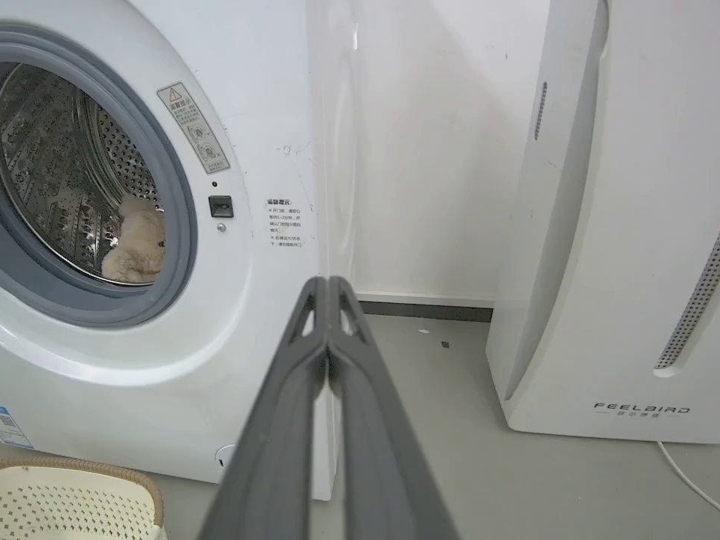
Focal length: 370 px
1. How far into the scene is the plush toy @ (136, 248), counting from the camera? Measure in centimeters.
Maybe 54.5 centimeters.
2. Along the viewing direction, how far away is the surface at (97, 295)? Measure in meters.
I'd say 0.476 meters.
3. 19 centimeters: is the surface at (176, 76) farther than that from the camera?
yep
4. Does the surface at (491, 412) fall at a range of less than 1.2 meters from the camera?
yep
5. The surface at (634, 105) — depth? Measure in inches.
Approximately 16.2 inches.
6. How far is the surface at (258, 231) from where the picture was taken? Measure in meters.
Roughly 0.335 meters from the viewpoint.
